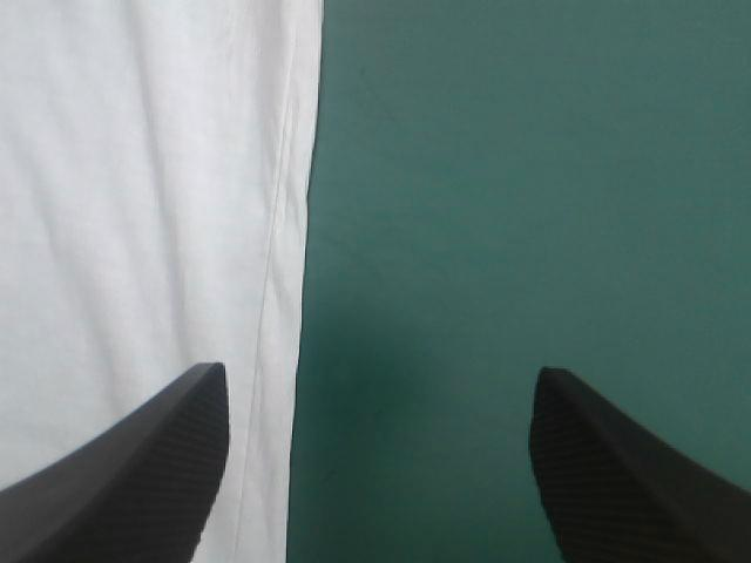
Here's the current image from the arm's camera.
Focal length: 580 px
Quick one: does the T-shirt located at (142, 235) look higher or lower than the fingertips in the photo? The T-shirt located at (142, 235) is higher in the photo.
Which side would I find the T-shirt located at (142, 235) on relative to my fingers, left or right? Left, no doubt.
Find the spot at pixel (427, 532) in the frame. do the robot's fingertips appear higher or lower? The robot's fingertips are higher in the frame.
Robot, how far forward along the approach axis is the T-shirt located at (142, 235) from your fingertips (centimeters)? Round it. 14 cm in the pointing direction.
